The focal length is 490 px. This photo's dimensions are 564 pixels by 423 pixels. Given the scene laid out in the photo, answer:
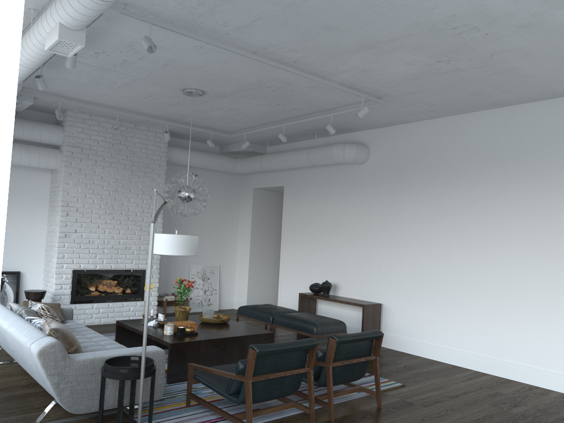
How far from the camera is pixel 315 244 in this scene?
8243 millimetres

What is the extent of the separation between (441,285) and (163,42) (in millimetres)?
4494

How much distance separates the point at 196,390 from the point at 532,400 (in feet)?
10.9

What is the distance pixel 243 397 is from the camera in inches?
143

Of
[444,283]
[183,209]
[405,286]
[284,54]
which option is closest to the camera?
[284,54]

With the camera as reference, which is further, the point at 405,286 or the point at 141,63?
the point at 405,286

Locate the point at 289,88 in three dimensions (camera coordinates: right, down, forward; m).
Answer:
(0.09, -1.43, 5.70)

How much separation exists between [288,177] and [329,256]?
177 centimetres

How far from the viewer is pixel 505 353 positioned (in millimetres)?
5708

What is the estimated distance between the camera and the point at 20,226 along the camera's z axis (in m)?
7.37

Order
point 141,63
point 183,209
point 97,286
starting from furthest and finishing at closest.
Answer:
1. point 97,286
2. point 183,209
3. point 141,63

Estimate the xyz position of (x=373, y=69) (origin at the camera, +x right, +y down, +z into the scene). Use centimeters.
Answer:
(92, -143, 491)

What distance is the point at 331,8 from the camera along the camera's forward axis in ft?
12.0

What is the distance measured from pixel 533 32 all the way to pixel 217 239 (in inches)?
272

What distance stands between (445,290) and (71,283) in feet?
17.5

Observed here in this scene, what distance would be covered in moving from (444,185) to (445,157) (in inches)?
14.5

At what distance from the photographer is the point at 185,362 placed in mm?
4859

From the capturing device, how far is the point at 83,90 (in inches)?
246

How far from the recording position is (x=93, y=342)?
4.67m

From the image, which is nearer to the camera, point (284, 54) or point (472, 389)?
point (284, 54)

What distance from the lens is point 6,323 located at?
4145mm

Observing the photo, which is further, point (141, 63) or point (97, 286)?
point (97, 286)

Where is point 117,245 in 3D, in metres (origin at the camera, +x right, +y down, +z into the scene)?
(-2.61, 0.54, 7.73)
